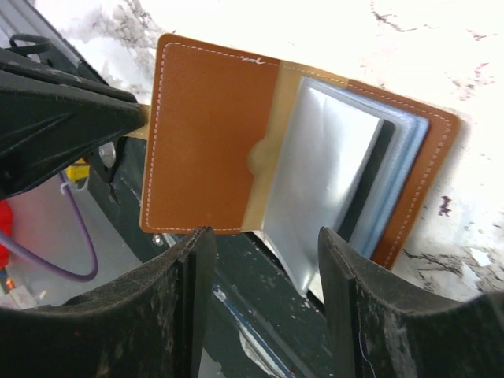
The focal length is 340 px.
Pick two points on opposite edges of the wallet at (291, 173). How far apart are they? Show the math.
Actual span ≈ 13.3 cm
Opposite edges: (148, 126), (415, 214)
Span in pixels = √((415 − 148)² + (214 − 126)²) = 281 px
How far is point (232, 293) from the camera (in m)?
0.26
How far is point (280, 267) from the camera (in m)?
0.23
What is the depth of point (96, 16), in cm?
31.2
